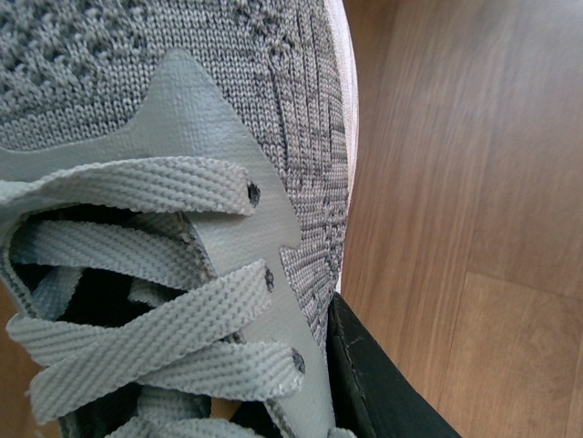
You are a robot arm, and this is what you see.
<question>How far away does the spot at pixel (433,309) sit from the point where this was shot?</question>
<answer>30.5 centimetres</answer>
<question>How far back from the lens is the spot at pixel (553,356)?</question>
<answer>30.5 centimetres</answer>
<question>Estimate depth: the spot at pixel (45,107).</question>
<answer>6.5 centimetres</answer>
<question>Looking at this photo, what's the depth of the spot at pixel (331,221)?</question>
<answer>9.1 centimetres</answer>
